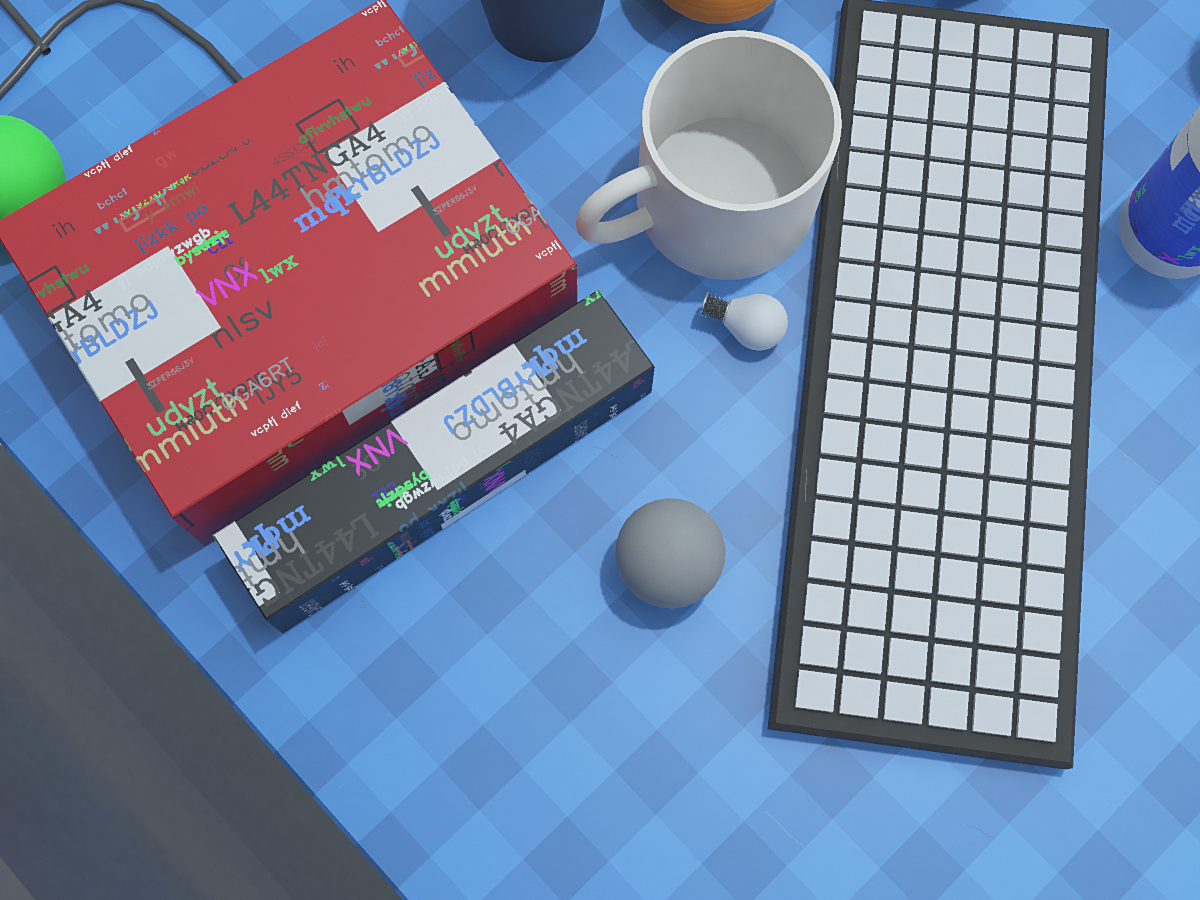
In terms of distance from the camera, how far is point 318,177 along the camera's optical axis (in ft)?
2.21

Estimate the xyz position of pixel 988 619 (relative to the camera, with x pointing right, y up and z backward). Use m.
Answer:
(0.169, -0.074, -0.664)

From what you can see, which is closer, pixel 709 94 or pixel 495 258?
pixel 495 258

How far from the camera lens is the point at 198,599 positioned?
26.80 inches

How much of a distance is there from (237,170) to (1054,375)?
0.38 meters

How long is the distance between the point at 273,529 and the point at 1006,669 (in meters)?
0.32

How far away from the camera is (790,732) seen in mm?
665

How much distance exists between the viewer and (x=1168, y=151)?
26.46 inches

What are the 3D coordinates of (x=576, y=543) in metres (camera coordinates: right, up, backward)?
(-0.011, -0.042, -0.689)

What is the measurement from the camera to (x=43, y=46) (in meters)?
0.75

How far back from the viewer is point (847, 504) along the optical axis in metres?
0.68

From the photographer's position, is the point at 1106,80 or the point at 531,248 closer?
the point at 531,248

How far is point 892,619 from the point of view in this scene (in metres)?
0.66

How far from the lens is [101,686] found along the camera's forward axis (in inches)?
30.84

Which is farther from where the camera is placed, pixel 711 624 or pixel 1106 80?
pixel 1106 80

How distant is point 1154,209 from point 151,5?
1.605 ft
